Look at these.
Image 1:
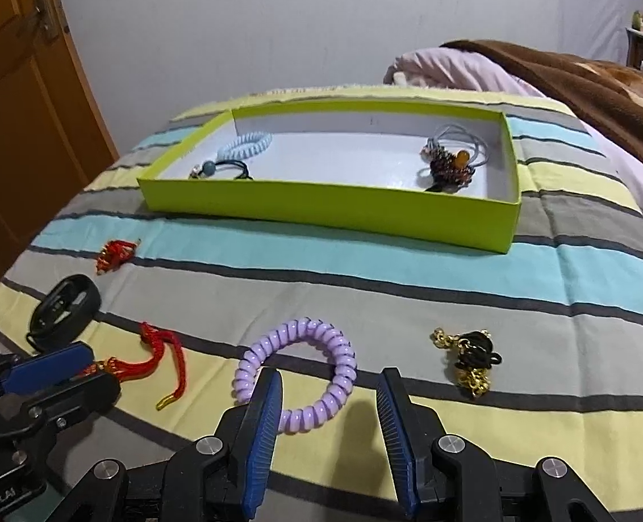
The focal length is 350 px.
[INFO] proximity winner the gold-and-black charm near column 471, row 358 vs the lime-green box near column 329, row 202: The gold-and-black charm
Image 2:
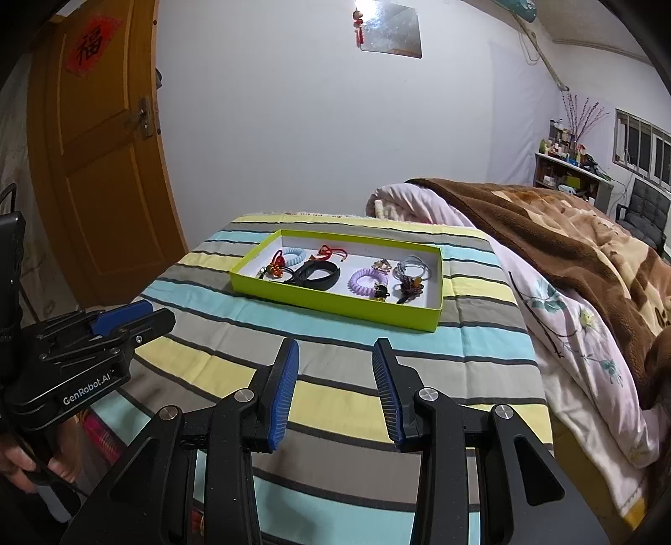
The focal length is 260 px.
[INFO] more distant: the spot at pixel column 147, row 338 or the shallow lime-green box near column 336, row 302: The shallow lime-green box near column 336, row 302
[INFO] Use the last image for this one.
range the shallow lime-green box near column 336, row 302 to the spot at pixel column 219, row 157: 126.3 centimetres
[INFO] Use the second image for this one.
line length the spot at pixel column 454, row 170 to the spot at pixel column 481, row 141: 33.6 centimetres
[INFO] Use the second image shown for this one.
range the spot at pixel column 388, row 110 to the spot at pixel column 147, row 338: 152.6 centimetres
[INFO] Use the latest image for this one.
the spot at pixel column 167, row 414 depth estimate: 6.3 centimetres
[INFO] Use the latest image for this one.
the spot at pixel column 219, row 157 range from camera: 116.2 centimetres
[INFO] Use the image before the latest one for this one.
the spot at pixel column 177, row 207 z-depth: 25.4 centimetres
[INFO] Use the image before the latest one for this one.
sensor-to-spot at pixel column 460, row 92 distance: 38.2 centimetres
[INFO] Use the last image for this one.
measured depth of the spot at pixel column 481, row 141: 140.6 centimetres
